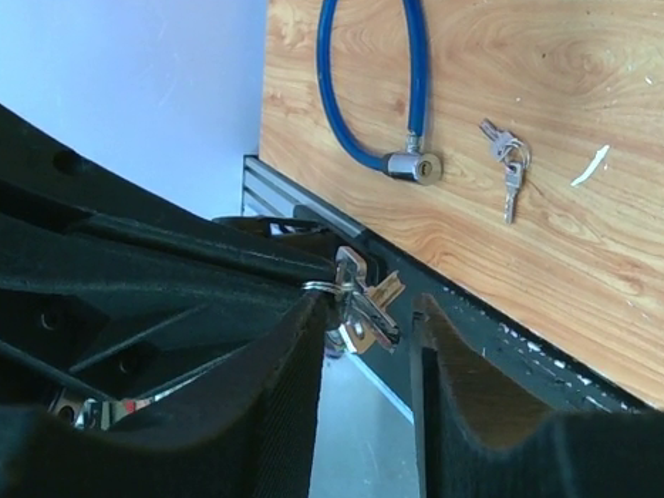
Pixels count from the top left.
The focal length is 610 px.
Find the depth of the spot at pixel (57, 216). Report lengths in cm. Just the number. 16.6
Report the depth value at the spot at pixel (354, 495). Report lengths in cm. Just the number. 62.5
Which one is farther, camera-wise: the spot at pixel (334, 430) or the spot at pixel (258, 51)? spot at pixel (258, 51)
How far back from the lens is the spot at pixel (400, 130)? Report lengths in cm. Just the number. 50.6
